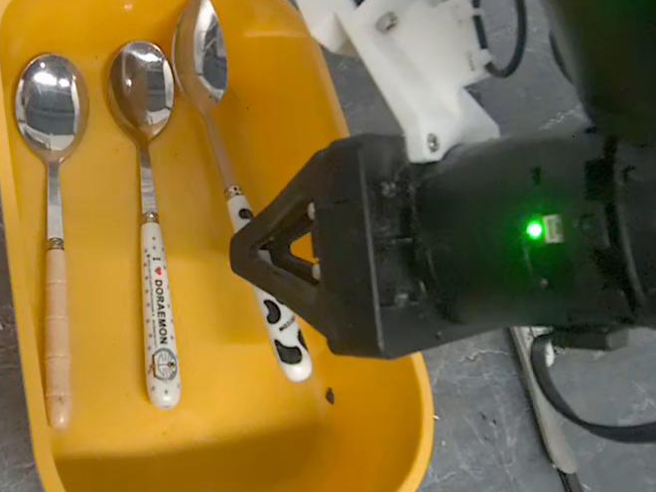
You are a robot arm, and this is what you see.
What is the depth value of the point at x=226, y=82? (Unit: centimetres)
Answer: approx. 34.8 cm
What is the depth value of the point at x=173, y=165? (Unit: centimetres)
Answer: approx. 34.4 cm
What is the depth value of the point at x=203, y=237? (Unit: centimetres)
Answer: approx. 34.0 cm
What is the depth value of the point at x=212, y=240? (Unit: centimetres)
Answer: approx. 34.2 cm
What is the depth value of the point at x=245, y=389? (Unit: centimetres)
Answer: approx. 32.5 cm
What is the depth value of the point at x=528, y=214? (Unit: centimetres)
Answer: approx. 21.0 cm
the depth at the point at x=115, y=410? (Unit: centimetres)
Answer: approx. 28.9 cm
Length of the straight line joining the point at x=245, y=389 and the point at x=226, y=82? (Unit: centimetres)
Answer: approx. 14.8 cm
